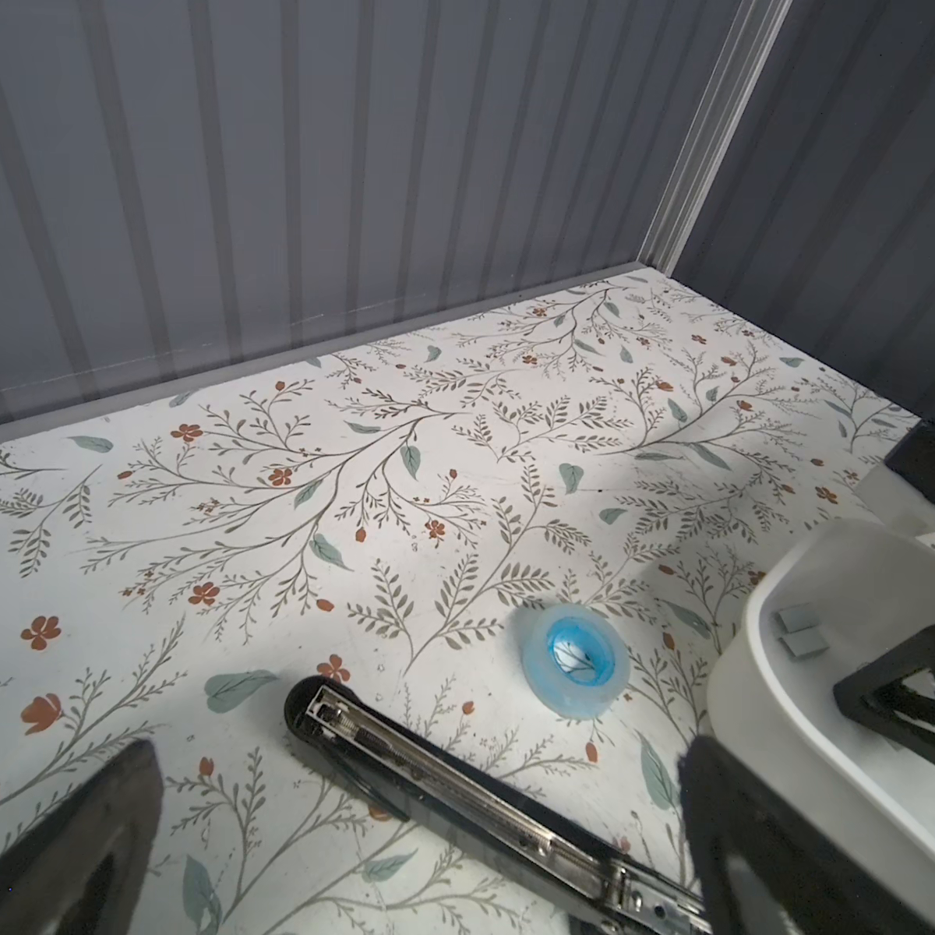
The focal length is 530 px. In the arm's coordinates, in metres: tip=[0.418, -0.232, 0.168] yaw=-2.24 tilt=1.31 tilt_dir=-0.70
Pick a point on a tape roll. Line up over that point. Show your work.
Tape roll: pixel (573, 659)
Where the gripper would land: below the image
Offset right in the image ≈ 0.099 m
Offset up in the image ≈ 0.107 m
Image right, in the arm's axes = (cos(yaw), sin(yaw)) = (cos(-2.24), sin(-2.24)) = (-0.620, -0.784)
Image up, in the arm's axes = (-sin(yaw), cos(yaw)) = (0.784, -0.620)
Move = offset right × image right + offset up × image up = 0.099 × (-0.620, -0.784) + 0.107 × (0.784, -0.620) = (0.023, -0.144) m
Target = tip + move = (0.418, -0.232) + (0.023, -0.144) = (0.441, -0.376) m
Distance to move = √(0.023² + (-0.144)²) = 0.146 m
Lined up already (within 0.02 m)? 0.146 ≥ 0.02, so no
